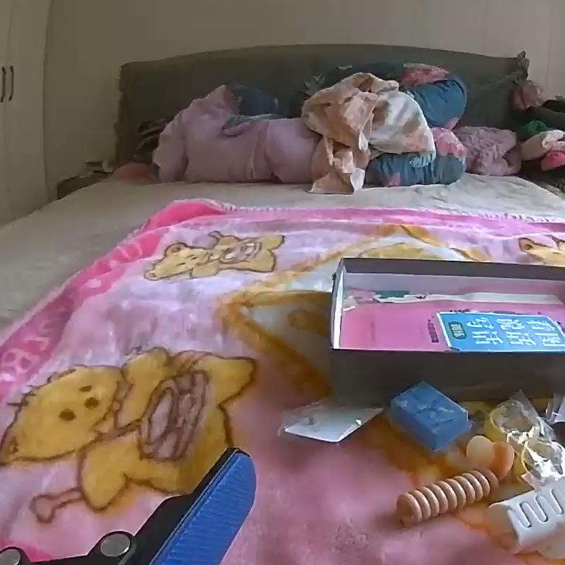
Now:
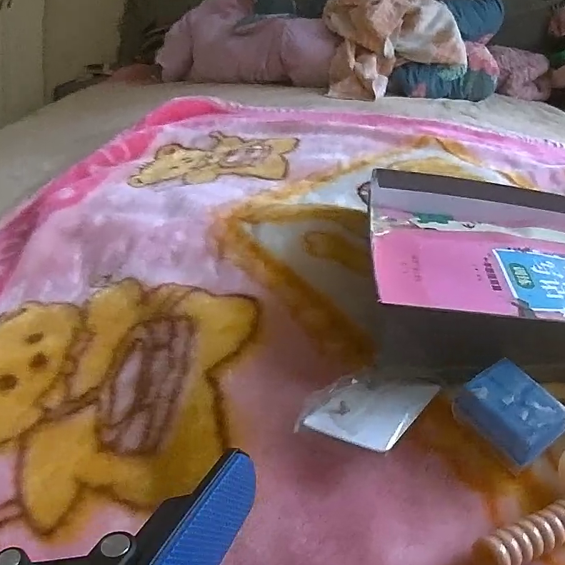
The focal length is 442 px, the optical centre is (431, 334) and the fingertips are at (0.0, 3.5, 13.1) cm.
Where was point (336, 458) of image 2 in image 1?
[306, 451]
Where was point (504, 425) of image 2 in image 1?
[419, 423]
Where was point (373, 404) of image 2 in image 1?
[332, 418]
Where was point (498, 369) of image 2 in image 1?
[417, 388]
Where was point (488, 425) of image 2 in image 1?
[411, 426]
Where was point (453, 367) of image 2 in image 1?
[389, 393]
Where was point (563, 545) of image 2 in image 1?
[467, 505]
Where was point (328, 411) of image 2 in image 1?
[301, 423]
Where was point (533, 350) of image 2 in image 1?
[453, 378]
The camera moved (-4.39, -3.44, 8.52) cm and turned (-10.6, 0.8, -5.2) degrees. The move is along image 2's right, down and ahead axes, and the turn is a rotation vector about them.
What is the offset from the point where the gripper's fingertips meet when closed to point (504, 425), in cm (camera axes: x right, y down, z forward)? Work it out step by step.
Same point in image 1: (419, 423)
Lens distortion: small
With the camera's turn undone = (419, 423) rotated by (10.6, -0.8, 5.2) degrees = (409, 338)
Disparity in x = 409 - 504 = -95 px
Pixels from centre = 409 - 431 = -22 px
Depth = (focal length * move right - pixels from centre * move ahead) / disparity = (442 * (-4.39) - (-22) * 8.52) / (-95) = (-1940.38 - (-187.44)) / (-95) = -1752.94 / (-95) = 18.5 cm
Right of the camera = (x - centre x) * depth / focal length = (504 - 431) * 18.5 / 442 = 3.1 cm
Down from the camera = (y - centre y) * depth / focal length = (425 - 334) * 18.5 / 442 = 3.8 cm
From the fingertips = (right, down, depth) - fingertips = (3.1, 3.8, 18.5) - (0.0, 3.5, 13.1) = (3.1, 0.3, 5.4) cm
Would closing now pinch that exact spot? no
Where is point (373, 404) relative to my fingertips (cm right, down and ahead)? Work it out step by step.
Same point in image 1: (332, 418)
Lens distortion: small
With the camera's turn undone = (332, 418) rotated by (10.6, -0.8, 5.2) degrees = (324, 326)
Disparity in y = 326 - 404 = -78 px
Pixels from centre = 326 - 334 = -8 px
Depth = (focal length * move down - pixels from centre * move ahead) / disparity = (442 * (-3.44) - (-8) * 8.52) / (-78) = (-1520.48 - (-68.16)) / (-78) = -1452.32 / (-78) = 18.6 cm
Right of the camera = (x - centre x) * depth / focal length = (373 - 431) * 18.6 / 442 = -2.4 cm
Down from the camera = (y - centre y) * depth / focal length = (404 - 334) * 18.6 / 442 = 2.9 cm
From the fingertips = (right, down, depth) - fingertips = (-2.4, 2.9, 18.6) - (0.0, 3.5, 13.1) = (-2.4, -0.6, 5.5) cm
Would closing now pinch that exact spot? no
